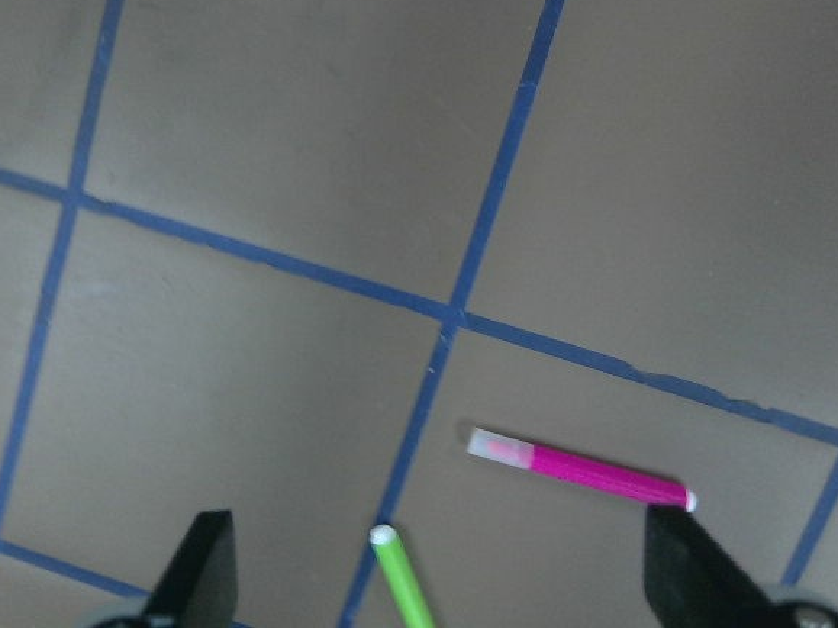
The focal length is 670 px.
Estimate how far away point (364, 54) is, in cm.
37.8
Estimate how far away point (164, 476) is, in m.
0.42
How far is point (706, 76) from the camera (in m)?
0.36
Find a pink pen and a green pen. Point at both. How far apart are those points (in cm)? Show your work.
Pink pen: pixel (551, 461), depth ≈ 39.2 cm
Green pen: pixel (384, 540), depth ≈ 40.4 cm
Offset in the image plane ≈ 10.9 cm
Depth offset = 40.4 − 39.2 = 1.2 cm
Distance = √(offset in the image plane² + depth offset²) = √(10.9² + 1.2²) = 11.0 cm
